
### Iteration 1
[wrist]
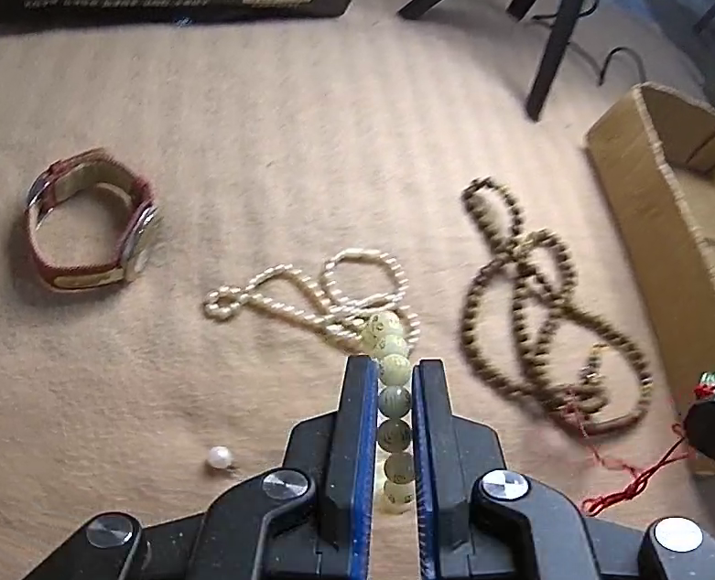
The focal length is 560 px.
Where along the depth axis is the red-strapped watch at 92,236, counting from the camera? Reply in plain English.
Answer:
Relative to the camera, the red-strapped watch at 92,236 sits at a depth of 22.1 cm.
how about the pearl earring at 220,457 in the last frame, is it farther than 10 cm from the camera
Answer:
yes

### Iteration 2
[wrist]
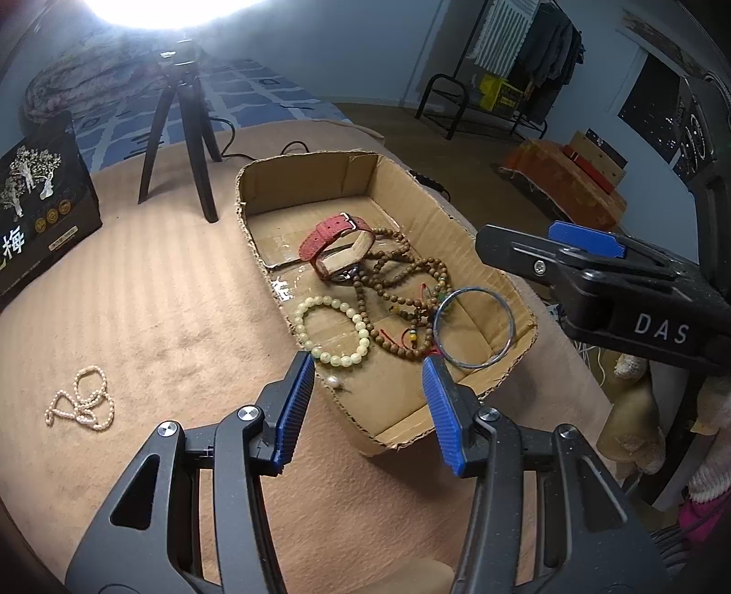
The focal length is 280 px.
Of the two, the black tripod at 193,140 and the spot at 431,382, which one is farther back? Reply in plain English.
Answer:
Depth comparison of the black tripod at 193,140 and the spot at 431,382: the farther is the black tripod at 193,140.

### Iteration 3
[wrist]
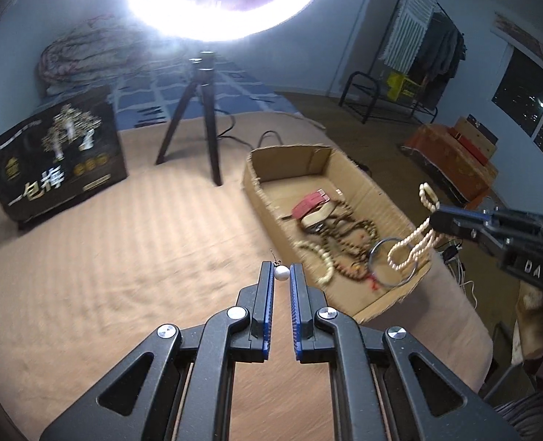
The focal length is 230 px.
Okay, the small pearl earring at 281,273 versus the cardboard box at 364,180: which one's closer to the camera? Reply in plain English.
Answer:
Of the small pearl earring at 281,273 and the cardboard box at 364,180, the one in front from the camera's view is the small pearl earring.
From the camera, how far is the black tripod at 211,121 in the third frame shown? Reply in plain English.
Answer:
The scene depth at the black tripod at 211,121 in the third frame shown is 29.8 cm.
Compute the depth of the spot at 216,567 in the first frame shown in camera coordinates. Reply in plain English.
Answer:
The depth of the spot at 216,567 in the first frame shown is 6.6 cm.
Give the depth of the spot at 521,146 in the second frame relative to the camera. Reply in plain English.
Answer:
From the lens, the spot at 521,146 in the second frame is about 123.2 cm away.
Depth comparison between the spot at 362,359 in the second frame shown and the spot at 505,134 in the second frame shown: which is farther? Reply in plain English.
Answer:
Of the spot at 362,359 in the second frame shown and the spot at 505,134 in the second frame shown, the one with the larger depth is the spot at 505,134 in the second frame shown.
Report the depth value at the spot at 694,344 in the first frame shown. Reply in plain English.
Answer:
The spot at 694,344 in the first frame shown has a depth from the camera of 27.6 cm.
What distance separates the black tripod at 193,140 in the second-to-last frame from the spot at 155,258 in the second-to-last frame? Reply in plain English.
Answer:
A string stretched from the black tripod at 193,140 in the second-to-last frame to the spot at 155,258 in the second-to-last frame would measure 12.4 cm.
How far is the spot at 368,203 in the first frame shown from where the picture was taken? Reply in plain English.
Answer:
Looking through the camera, the spot at 368,203 in the first frame shown is about 28.2 cm away.
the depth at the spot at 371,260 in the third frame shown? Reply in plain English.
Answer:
The spot at 371,260 in the third frame shown is at a depth of 29.6 cm.
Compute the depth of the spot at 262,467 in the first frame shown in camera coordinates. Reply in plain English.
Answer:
From where the picture was taken, the spot at 262,467 in the first frame shown is about 20.6 cm away.
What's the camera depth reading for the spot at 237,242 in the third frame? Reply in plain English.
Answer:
The z-distance from the camera to the spot at 237,242 in the third frame is 28.1 cm.
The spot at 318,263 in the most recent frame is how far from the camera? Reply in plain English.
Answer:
In camera coordinates, the spot at 318,263 in the most recent frame has a depth of 27.9 cm.
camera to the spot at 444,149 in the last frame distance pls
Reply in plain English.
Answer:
Seen from the camera, the spot at 444,149 in the last frame lies at a depth of 115.1 cm.
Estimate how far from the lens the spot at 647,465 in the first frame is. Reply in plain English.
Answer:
The distance from the camera to the spot at 647,465 in the first frame comes out to 26.9 cm.
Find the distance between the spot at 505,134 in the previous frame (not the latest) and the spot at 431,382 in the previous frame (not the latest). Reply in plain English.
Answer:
The estimated distance from the spot at 431,382 in the previous frame (not the latest) to the spot at 505,134 in the previous frame (not the latest) is 296.7 cm.
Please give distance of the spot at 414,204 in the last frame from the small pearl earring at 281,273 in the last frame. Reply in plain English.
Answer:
The small pearl earring at 281,273 in the last frame lies at a distance from the spot at 414,204 in the last frame of about 120.2 cm.
